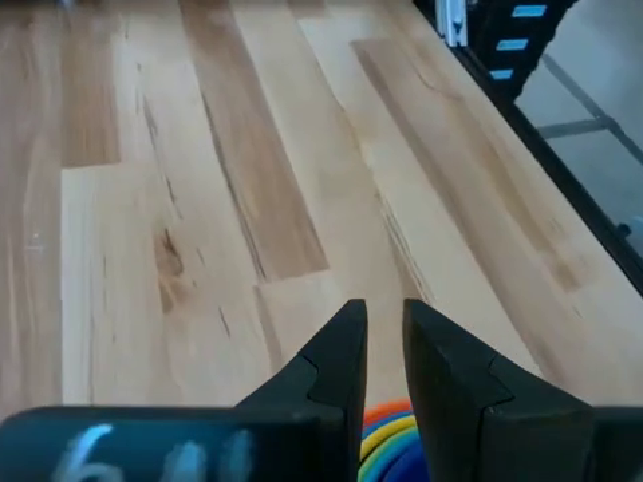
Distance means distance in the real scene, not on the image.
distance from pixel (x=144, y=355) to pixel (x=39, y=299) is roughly 6 cm
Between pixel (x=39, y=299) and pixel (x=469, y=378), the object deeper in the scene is pixel (x=39, y=299).
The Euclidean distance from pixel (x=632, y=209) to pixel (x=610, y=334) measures 176 cm.
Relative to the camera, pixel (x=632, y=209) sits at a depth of 163 cm.
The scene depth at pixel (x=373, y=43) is 39 cm.
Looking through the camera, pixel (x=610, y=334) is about 24 cm away.
